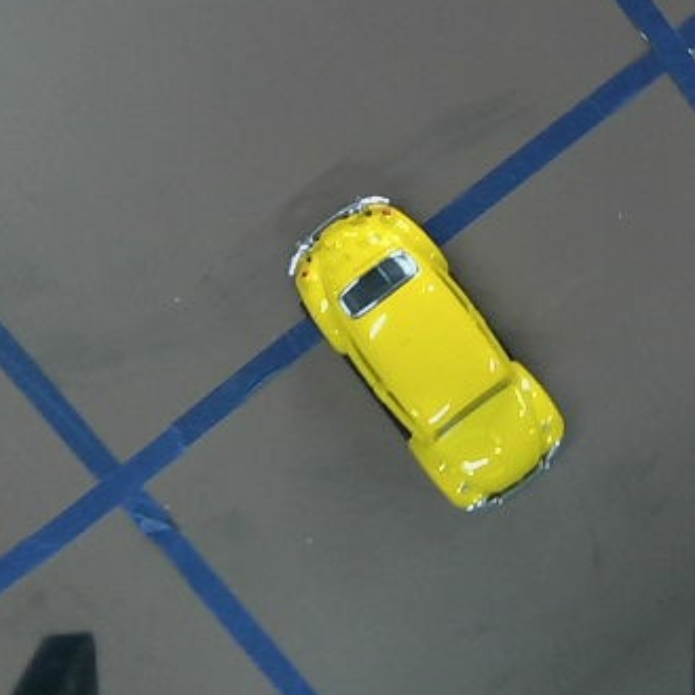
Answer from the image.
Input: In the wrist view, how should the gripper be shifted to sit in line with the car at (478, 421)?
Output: right by 39 millimetres, up by 4 millimetres
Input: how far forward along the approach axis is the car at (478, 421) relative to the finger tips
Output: ~154 millimetres
